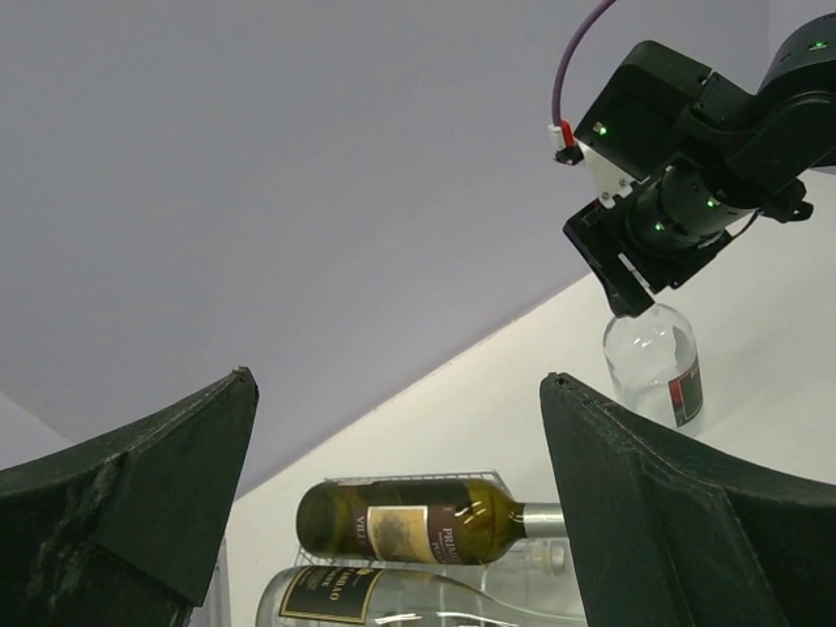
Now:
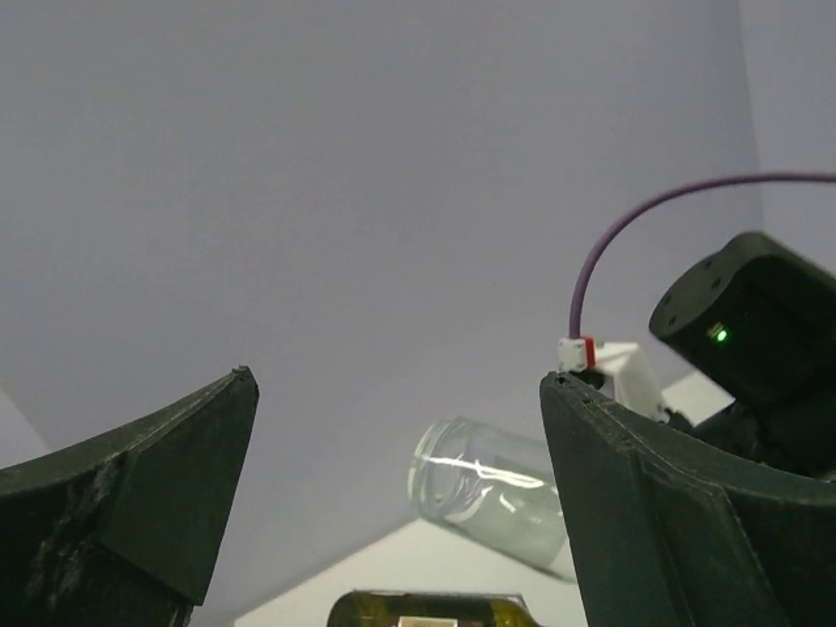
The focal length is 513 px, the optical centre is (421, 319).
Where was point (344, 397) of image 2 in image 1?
[298, 279]
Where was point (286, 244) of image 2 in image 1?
[194, 103]
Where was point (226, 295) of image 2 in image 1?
[134, 175]
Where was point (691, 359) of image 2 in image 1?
moved
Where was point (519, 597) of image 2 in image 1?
[495, 474]
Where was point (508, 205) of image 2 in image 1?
[464, 26]
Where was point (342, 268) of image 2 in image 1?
[270, 127]
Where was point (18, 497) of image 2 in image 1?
on the gripper
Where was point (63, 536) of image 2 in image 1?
on the gripper
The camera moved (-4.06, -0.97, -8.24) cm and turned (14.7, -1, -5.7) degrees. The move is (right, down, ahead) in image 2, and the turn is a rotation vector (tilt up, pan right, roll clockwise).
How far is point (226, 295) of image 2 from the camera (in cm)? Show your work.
Match in image 1: (134, 175)
Lens distortion: small
With the camera's turn undone = (134, 175) rotated by (-14.7, 1, 5.7) degrees = (166, 285)
Parallax in x = 166 - 226 = -60 px
Pixels from centre = 166 - 421 = -255 px
Depth = (focal length * move right - pixels from centre * move ahead) / parallax = (513 * (-4.06) - (-255) * (-8.24)) / (-60) = (-2082.78 - 2101.2) / (-60) = -4183.98 / (-60) = 69.7 cm
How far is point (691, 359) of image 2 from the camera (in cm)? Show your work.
Match in image 1: it moved, so can't triangulate
Depth by eye: about 25.1 cm
